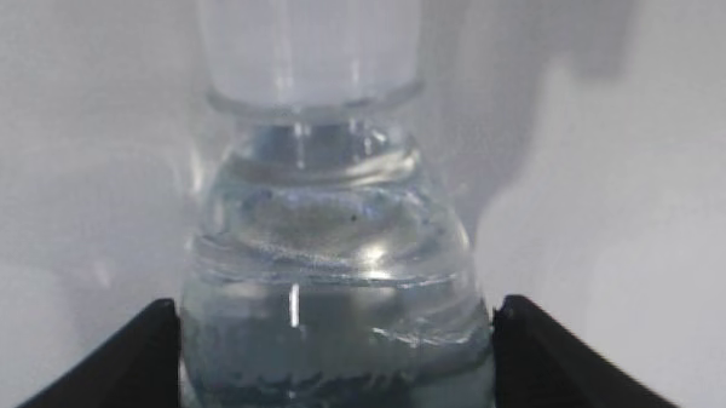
The bottle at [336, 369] lies at roughly 10.3 centimeters from the camera.
